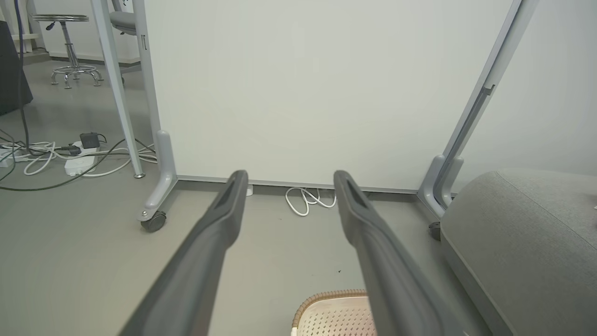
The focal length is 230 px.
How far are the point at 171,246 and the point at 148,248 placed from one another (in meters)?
0.062

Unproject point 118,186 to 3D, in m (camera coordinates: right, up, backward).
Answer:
(-0.666, -0.098, -0.830)

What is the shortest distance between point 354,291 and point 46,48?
3743mm

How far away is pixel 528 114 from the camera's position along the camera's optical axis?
749 mm

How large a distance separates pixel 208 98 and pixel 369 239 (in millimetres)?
701

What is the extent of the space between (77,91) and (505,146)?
103.56 inches

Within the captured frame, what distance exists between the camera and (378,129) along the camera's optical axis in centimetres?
75.4

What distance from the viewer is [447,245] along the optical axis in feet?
2.053

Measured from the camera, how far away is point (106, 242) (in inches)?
24.45

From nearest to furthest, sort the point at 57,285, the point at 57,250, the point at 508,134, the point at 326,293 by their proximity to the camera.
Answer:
the point at 326,293 < the point at 57,285 < the point at 57,250 < the point at 508,134

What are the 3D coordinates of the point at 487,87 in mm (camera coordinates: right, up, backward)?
(602, 232, -702)

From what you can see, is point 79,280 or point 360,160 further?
point 360,160

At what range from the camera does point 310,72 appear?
2.132 feet

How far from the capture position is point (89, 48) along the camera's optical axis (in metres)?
2.393

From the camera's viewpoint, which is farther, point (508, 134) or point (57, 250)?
point (508, 134)

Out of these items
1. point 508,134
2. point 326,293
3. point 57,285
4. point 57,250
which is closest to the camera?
point 326,293

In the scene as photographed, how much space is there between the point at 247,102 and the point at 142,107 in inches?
56.04

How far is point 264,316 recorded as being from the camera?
0.511 meters

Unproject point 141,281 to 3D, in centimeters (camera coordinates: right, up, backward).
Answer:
(-38.4, -29.8, -54.3)

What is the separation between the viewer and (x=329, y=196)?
3.036 feet

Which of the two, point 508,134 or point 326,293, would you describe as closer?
point 326,293

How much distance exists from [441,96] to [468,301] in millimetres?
598

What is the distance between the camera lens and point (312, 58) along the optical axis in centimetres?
63.2
